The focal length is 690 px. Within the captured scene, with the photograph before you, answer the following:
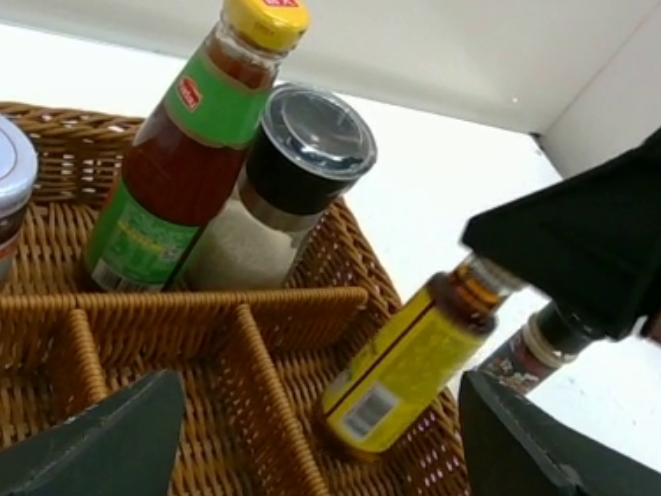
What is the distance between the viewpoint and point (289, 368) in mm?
406

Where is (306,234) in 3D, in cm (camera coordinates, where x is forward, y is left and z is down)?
(37.9, 1.3, -0.7)

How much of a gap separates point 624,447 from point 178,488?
0.379m

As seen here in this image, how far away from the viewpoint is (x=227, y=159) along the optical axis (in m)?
0.309

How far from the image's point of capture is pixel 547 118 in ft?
3.004

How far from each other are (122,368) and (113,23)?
0.347 metres

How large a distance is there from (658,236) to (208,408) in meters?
0.235

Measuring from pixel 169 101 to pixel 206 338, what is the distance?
5.07 inches

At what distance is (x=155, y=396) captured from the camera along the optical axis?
13.1 centimetres

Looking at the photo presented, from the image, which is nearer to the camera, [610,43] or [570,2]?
[570,2]

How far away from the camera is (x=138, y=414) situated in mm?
119

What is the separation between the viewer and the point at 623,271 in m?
0.240

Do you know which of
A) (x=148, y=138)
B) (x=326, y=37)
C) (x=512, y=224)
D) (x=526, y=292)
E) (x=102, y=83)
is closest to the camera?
(x=512, y=224)

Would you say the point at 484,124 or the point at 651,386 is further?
the point at 484,124

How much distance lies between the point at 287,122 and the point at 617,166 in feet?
0.514

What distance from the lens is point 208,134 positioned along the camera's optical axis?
0.973 ft

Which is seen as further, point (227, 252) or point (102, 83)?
point (102, 83)

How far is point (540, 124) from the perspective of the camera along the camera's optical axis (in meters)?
0.918

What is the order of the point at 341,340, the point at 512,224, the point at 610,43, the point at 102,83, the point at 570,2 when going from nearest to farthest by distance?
the point at 512,224 → the point at 341,340 → the point at 102,83 → the point at 570,2 → the point at 610,43

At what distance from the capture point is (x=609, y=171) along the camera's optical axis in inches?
9.57

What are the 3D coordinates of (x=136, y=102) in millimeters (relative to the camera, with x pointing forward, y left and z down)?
(521, 144, -107)

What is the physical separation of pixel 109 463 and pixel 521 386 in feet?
1.283

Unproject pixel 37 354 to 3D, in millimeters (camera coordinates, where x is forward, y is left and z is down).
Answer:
(316, 136, 50)
